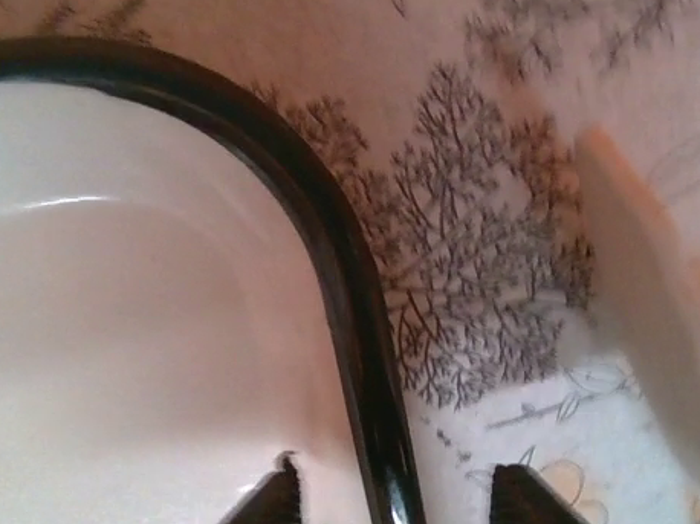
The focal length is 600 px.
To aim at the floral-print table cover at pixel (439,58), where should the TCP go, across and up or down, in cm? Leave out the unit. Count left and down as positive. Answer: [-0.7, -6.3]
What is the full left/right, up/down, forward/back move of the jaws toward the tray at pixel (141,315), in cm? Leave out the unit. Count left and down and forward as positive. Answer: [4.3, -2.4, 1.7]
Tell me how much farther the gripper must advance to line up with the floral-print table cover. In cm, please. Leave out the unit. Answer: 3.6
